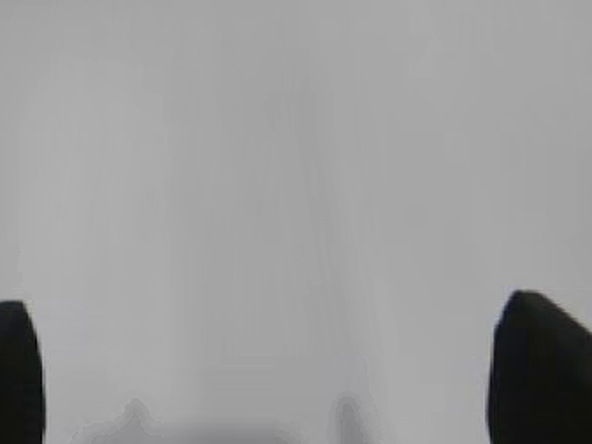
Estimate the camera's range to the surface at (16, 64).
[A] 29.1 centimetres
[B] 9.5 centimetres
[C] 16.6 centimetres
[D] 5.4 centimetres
A
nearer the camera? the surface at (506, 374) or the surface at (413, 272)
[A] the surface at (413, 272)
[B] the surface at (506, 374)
B
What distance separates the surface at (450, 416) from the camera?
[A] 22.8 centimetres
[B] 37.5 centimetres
A
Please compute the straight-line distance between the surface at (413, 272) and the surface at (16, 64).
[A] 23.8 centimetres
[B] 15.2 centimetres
B
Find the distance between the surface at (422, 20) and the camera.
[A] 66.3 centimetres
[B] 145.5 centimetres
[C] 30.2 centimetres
C
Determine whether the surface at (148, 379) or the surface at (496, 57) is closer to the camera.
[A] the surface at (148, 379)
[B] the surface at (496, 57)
A
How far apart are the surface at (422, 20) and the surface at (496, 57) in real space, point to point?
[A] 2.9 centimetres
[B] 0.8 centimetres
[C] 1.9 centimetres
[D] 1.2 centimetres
A
